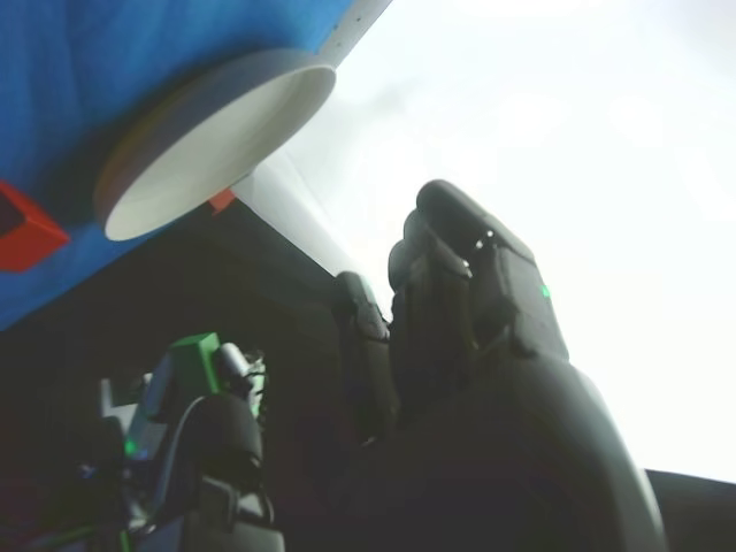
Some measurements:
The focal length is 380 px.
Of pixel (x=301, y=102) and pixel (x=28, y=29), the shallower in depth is pixel (x=28, y=29).
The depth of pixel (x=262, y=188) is 55.5 cm.
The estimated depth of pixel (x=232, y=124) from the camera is 30.8 cm.
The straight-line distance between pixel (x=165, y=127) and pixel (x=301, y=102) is 16.3 cm.
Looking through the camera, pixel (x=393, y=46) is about 37.5 cm away.
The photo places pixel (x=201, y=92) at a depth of 18.6 cm.
